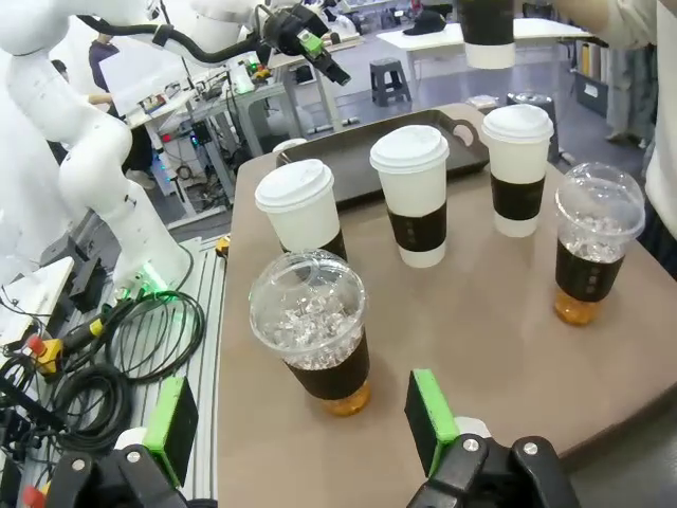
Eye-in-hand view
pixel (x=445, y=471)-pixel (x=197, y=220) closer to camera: pixel (x=445, y=471)
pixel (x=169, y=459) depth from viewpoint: 9 centimeters
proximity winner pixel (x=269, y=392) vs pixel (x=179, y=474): pixel (x=179, y=474)
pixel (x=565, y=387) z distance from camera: 32 centimeters
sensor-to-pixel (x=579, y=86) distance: 268 centimeters
